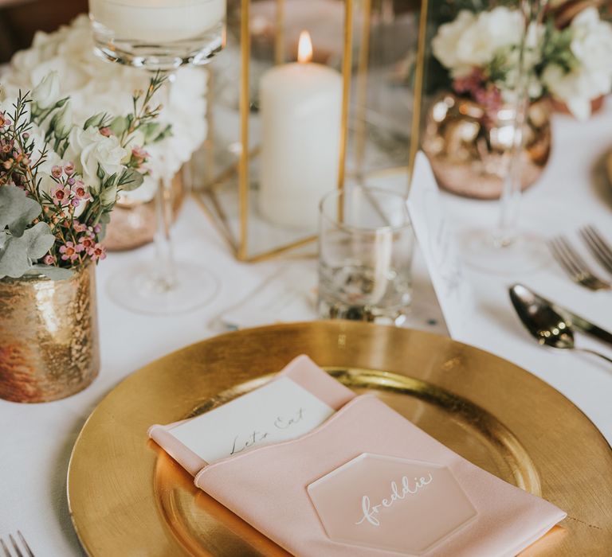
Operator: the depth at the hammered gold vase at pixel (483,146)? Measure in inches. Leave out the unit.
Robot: 40.9
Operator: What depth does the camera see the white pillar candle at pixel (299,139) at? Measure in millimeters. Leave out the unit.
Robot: 999
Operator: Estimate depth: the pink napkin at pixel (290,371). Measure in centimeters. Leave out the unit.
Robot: 79.7
